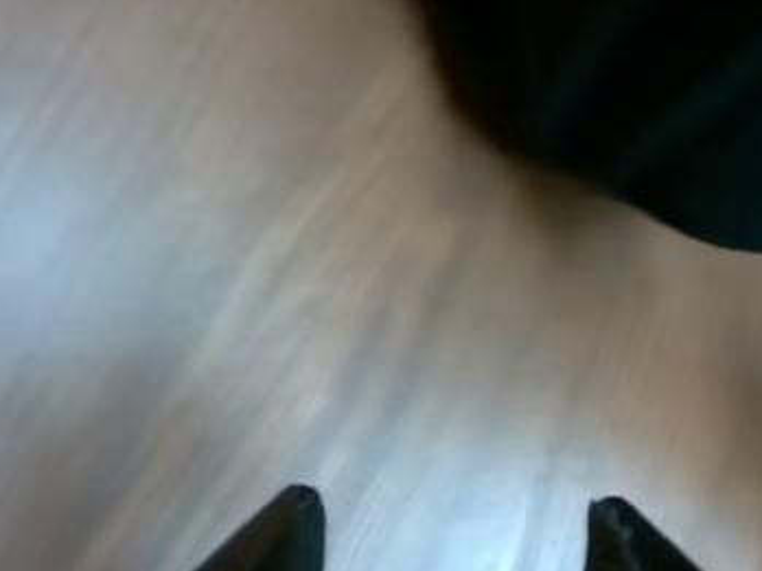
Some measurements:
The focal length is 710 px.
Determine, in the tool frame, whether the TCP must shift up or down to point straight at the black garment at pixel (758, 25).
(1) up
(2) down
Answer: (1) up
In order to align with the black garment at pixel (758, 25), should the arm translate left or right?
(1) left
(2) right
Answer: (2) right
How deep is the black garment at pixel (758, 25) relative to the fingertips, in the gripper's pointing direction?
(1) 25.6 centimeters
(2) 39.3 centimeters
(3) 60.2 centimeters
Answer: (1) 25.6 centimeters
